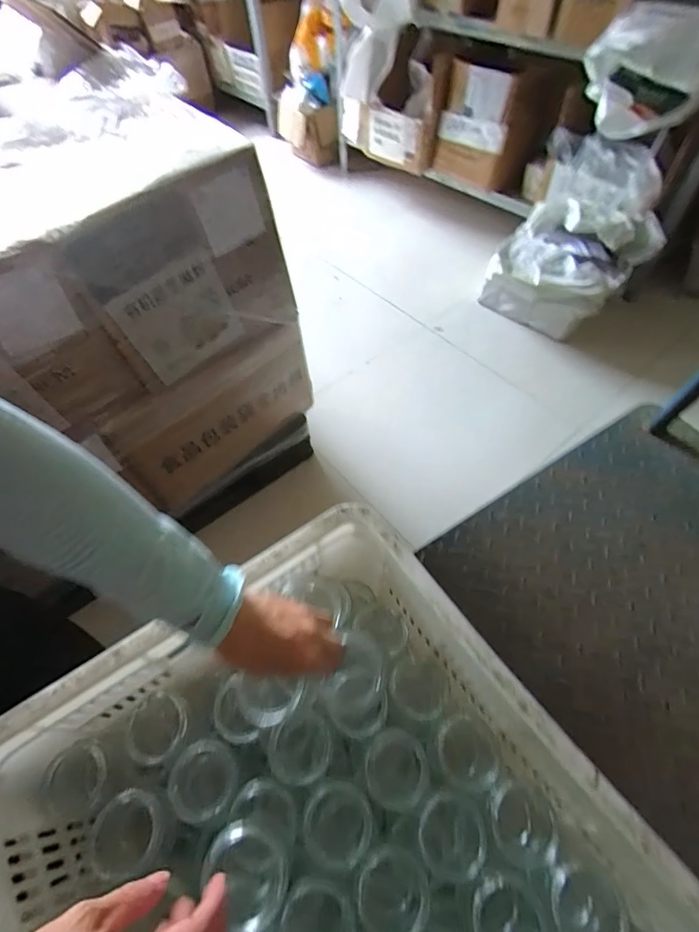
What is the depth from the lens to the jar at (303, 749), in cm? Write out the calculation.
Opposite edges: (301, 712), (300, 787)
Physical span parallel to the image plane ~ 8.2 cm
Span in pixels = sqrt((301 - 300)**2 + (787 - 712)**2) = 75 px
Focal length ~ 430 px
Depth = focal length * physical span / span in pixels = 430 * 8.2 / 75 = 47.0 cm
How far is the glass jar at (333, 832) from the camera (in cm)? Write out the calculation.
Opposite edges: (337, 780), (337, 873)
Physical span parallel to the image plane ~ 9.5 cm
Span in pixels = 873 - 780 = 93 px
Depth = focal length * physical span / span in pixels = 430 * 9.5 / 93 = 43.9 cm
